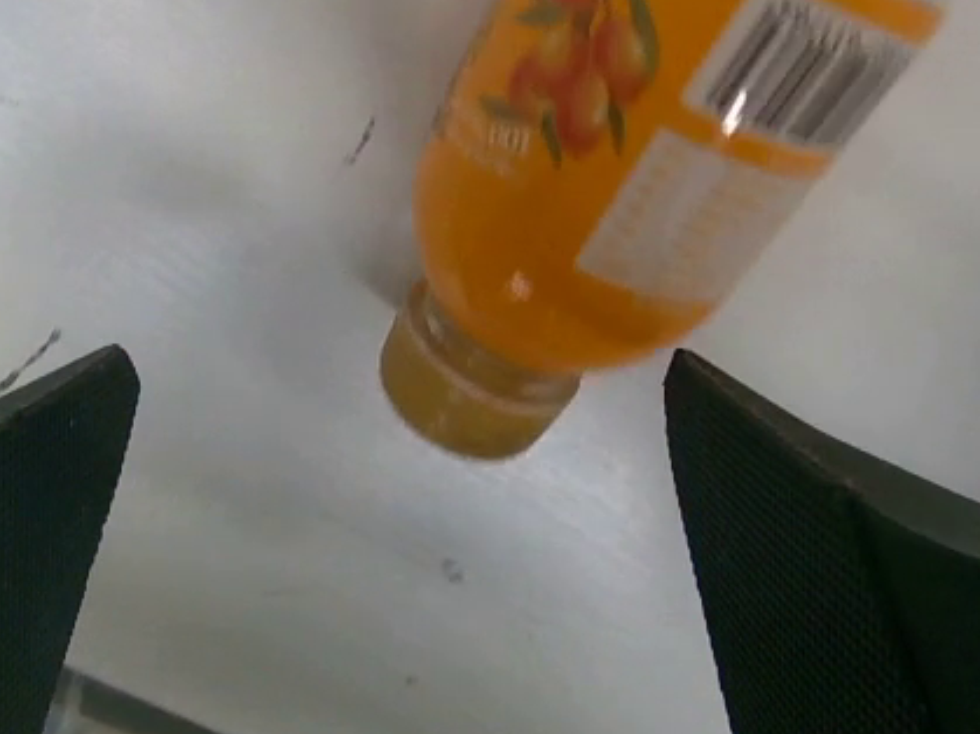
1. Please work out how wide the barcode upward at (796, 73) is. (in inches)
About 0.7 inches.
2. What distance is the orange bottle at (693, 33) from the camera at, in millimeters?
121 millimeters.
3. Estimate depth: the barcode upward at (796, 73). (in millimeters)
127 millimeters or so.
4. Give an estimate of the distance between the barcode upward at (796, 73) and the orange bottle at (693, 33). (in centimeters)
1.7 centimeters or so.
